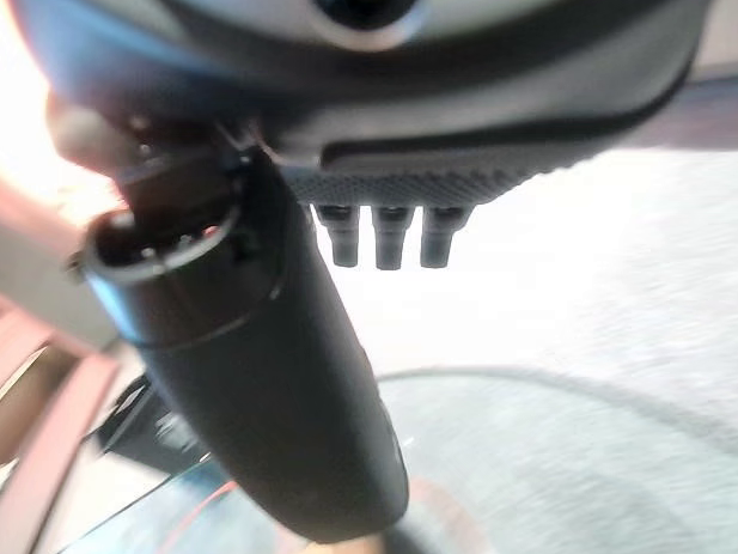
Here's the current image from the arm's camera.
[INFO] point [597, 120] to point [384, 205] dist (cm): 4
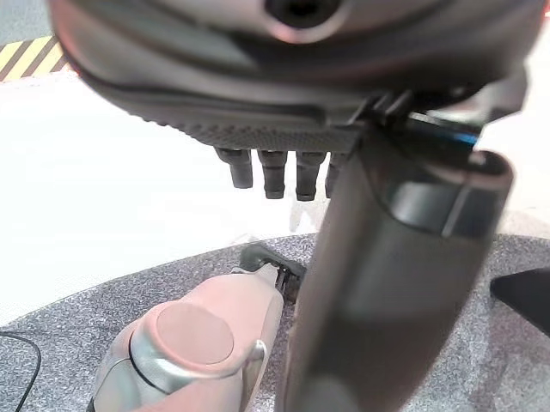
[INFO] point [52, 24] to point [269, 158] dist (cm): 14
